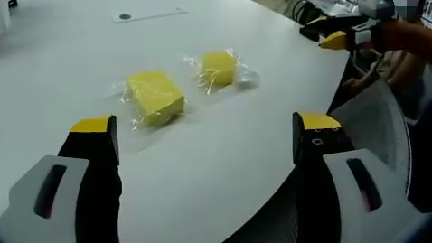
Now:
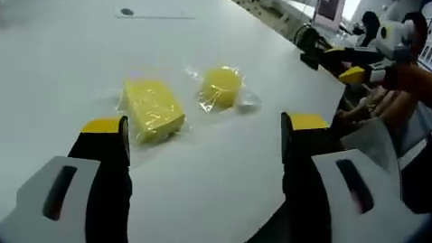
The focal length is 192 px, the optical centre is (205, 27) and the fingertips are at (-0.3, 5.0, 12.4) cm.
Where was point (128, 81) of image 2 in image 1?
[130, 75]
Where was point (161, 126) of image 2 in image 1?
[162, 108]
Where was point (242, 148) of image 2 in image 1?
[243, 122]
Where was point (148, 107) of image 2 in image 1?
[150, 94]
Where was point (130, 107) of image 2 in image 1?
[134, 96]
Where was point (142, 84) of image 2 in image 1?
[142, 75]
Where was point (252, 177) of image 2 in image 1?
[255, 149]
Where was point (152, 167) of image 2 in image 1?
[158, 147]
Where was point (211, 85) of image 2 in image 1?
[207, 68]
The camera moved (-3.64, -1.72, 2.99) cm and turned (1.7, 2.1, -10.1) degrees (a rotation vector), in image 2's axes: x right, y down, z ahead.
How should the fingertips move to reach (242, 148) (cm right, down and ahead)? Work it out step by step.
Match in image 1: (243, 122)
Lens distortion: too large to triangulate
Estimated depth ≈ 27.4 cm
Right of the camera ≈ 6.2 cm
Down from the camera ≈ 20.7 cm
Offset = (right, down, depth) − fingertips = (6.2, 20.7, 27.4) − (-0.3, 5.0, 12.4) = (6.5, 15.7, 15.0) cm
Between the fingers? no
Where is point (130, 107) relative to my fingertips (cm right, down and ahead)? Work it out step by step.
Match in image 1: (134, 96)
Lens distortion: too large to triangulate
Estimated depth ≈ 23.5 cm
Right of the camera ≈ -10.5 cm
Down from the camera ≈ 11.3 cm
Offset = (right, down, depth) − fingertips = (-10.5, 11.3, 23.5) − (-0.3, 5.0, 12.4) = (-10.2, 6.3, 11.1) cm
Between the fingers? no
